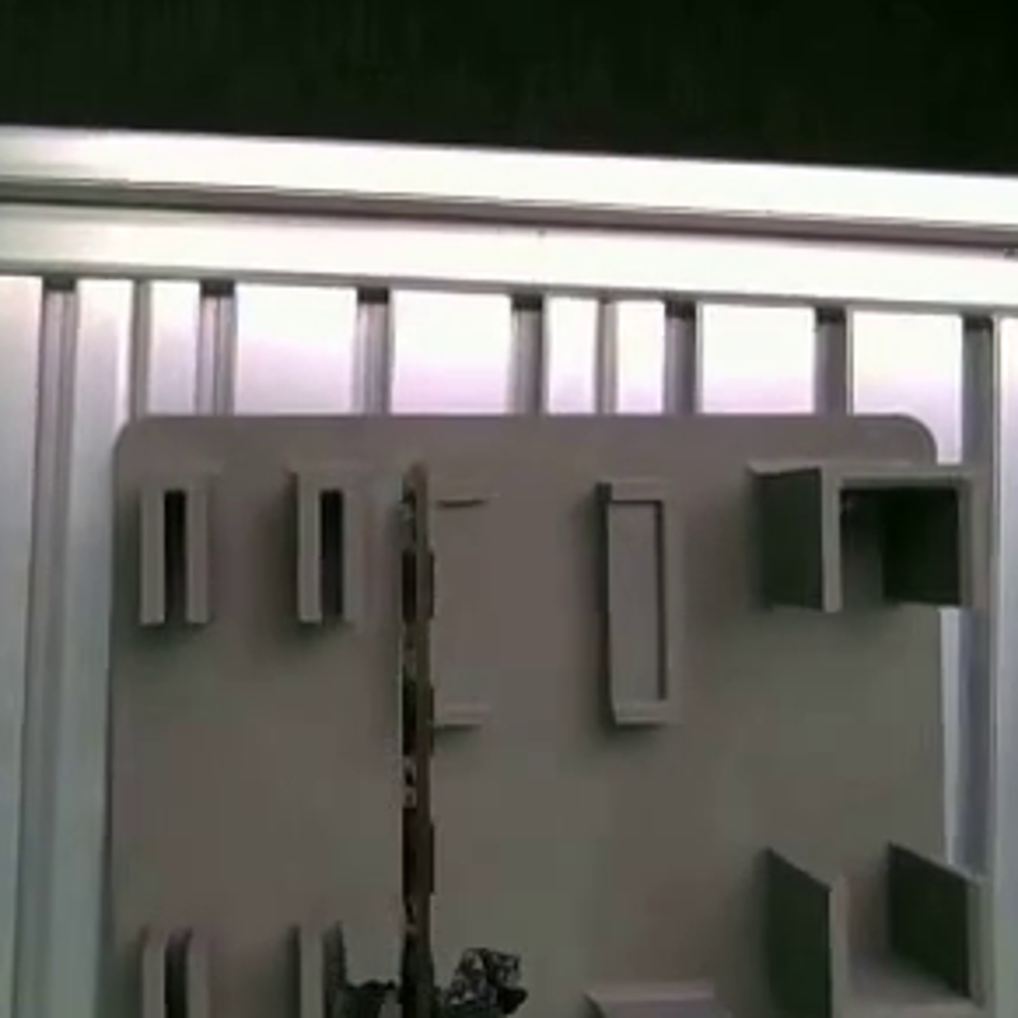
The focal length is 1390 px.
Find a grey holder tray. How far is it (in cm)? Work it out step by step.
Pixel: (687, 603)
Opposite edges: (112, 779), (941, 799)
Span in pixels = sqrt((941 - 112)**2 + (799 - 779)**2) = 829 px
Real span ~ 20.6 cm
Depth = focal length * real span / span in pixels = 1390 * 20.6 / 829 = 34.5 cm
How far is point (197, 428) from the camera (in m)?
0.34
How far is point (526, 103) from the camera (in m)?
1.17
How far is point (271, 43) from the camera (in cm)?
115.6
